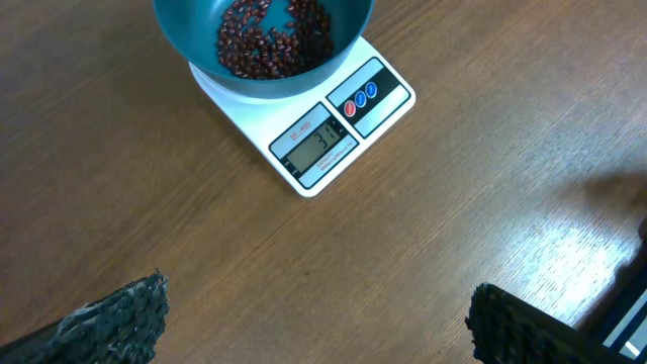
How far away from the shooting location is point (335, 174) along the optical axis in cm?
30.7

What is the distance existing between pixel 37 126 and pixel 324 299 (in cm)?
33.1

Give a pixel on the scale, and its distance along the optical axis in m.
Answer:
(322,142), 0.309 m

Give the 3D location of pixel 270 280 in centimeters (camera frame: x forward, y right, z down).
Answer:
(29.8, -4.9, 8.9)

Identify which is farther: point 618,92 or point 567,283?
point 618,92

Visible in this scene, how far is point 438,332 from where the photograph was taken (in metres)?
0.292

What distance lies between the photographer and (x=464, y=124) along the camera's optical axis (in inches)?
13.22

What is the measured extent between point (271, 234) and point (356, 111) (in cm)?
14.2

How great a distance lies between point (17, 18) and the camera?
1.153ft

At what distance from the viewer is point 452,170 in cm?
32.5

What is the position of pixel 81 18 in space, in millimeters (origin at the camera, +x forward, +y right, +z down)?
(353, -264, -178)

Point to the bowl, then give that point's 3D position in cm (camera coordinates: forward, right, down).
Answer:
(192, 36), at (27.9, -11.2, -12.4)

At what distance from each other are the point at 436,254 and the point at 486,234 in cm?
5.4

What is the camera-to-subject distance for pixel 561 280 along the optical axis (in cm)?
30.5

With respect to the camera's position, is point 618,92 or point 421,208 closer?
point 421,208

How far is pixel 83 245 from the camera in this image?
0.302 metres

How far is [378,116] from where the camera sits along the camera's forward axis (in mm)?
319

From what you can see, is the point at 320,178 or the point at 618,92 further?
the point at 618,92

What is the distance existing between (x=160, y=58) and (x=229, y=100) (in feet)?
0.347
